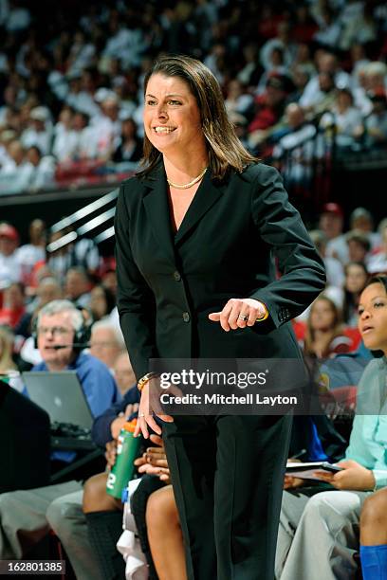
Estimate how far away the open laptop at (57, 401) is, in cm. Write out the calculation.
Endpoints: (23, 373), (90, 430)
True span ≈ 35.0 cm
Span in the image = √((90 - 23)² + (430 - 373)²) = 88 px
Focal length ≈ 1930 px
Depth = focal length · true span / span in the image = 1930 · 35.0 / 88 = 767.6 cm
